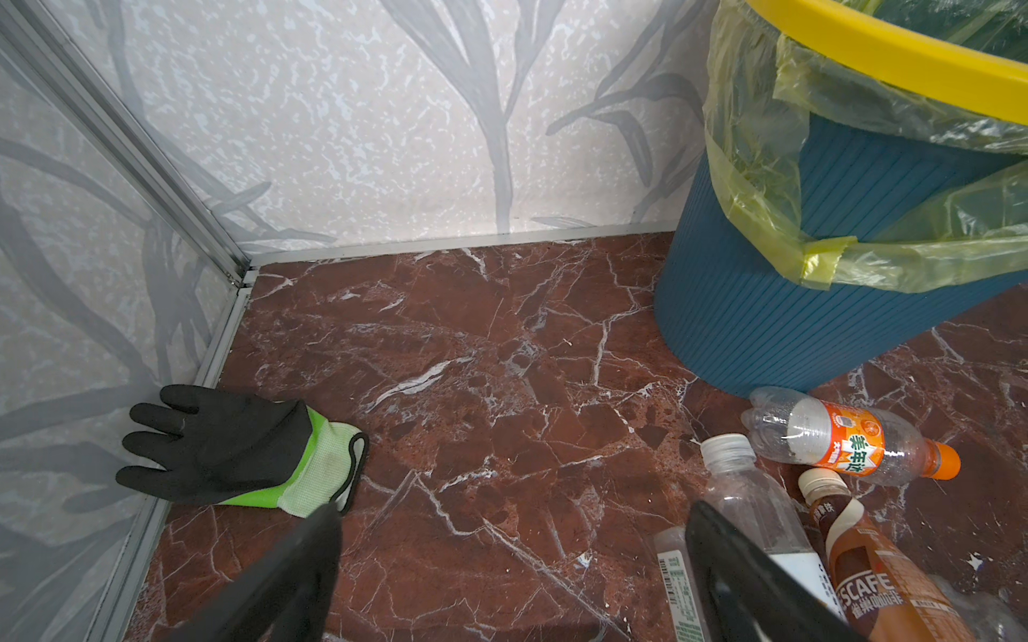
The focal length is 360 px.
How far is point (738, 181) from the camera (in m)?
0.245
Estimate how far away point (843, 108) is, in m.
0.163
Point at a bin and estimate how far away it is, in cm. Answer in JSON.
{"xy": [751, 328], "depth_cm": 31.0}
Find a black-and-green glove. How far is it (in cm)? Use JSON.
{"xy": [241, 449], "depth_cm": 34.3}
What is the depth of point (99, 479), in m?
0.341
